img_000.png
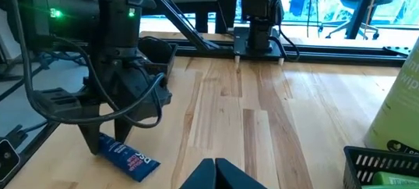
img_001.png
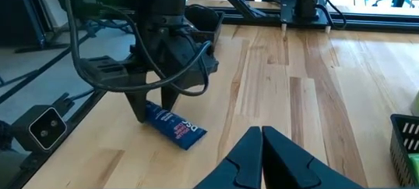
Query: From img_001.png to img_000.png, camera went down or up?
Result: Up
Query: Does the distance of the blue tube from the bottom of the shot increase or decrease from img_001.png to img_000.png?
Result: Decrease
